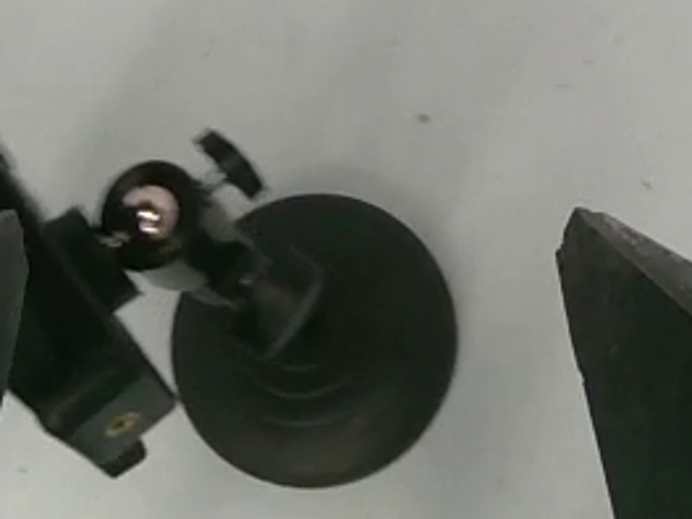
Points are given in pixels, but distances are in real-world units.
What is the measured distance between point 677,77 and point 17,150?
290 mm

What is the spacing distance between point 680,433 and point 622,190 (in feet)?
1.002

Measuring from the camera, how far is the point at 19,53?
47.7 cm

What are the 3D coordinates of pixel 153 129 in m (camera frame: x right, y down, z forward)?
(-0.086, -0.058, 0.451)

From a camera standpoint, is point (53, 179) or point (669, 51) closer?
point (669, 51)

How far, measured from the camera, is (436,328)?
0.398 metres

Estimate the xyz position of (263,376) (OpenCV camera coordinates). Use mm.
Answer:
(-32, 44, 403)

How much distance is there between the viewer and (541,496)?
38.1cm

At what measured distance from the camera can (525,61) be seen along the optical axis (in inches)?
16.68

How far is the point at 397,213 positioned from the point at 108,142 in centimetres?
13.6

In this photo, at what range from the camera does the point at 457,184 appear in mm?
417

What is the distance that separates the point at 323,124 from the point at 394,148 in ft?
0.108

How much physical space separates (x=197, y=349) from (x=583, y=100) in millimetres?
184

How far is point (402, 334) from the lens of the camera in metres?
0.399

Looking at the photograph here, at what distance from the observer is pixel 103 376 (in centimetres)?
22.4

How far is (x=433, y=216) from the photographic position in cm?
41.5

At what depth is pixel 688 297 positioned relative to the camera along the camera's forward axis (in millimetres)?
110

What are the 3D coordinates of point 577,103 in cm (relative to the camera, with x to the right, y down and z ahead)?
(9.3, -6.3, 41.4)

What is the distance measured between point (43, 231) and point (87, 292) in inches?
0.65

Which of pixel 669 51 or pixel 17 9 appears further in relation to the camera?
pixel 17 9
